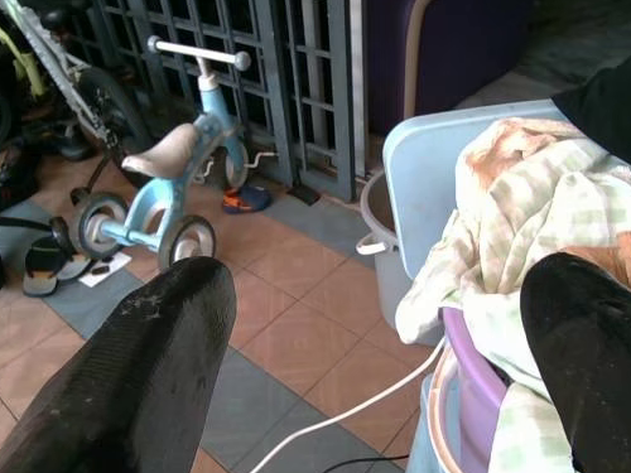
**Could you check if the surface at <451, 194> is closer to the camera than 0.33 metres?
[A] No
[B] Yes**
A

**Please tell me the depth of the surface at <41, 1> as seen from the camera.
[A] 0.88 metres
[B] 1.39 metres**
B

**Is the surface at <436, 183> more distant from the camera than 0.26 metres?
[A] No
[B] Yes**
B

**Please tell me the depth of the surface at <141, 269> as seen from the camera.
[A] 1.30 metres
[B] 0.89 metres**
A

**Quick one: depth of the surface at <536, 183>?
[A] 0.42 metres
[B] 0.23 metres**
A

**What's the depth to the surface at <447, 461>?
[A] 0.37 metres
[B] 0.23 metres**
A

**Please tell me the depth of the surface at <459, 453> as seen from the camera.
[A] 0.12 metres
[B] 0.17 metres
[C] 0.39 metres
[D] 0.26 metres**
C

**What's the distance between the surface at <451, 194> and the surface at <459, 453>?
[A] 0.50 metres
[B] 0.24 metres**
B

